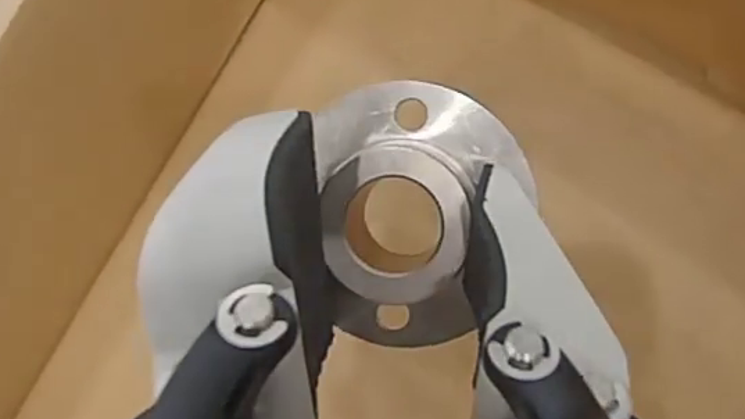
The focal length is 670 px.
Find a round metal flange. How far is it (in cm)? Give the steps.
Position in the image: (425, 132)
Opposite edges: (418, 82), (438, 343)
Span in the image = sqrt((438 - 418)**2 + (343 - 82)**2) = 262 px
Actual span ~ 5.2 cm
Distance from the camera = focal length * actual span / span in the image = 670 * 5.2 / 262 = 13.3 cm
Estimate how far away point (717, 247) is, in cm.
17.0
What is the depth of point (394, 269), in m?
0.128
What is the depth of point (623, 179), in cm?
17.9
